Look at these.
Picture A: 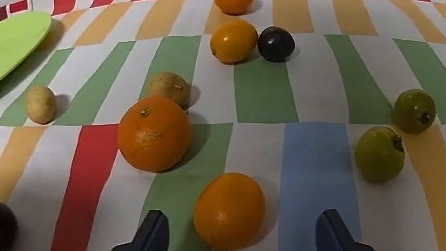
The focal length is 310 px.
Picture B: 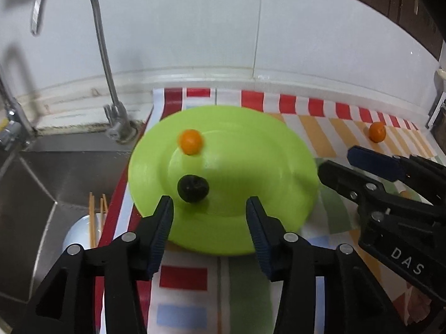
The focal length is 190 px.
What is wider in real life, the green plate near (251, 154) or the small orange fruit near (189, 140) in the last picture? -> green plate
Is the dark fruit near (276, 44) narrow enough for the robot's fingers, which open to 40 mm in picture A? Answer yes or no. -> Yes
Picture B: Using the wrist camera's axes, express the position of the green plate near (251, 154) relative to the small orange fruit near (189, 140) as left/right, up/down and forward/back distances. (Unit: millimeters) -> right 76, then down 17, then forward 16
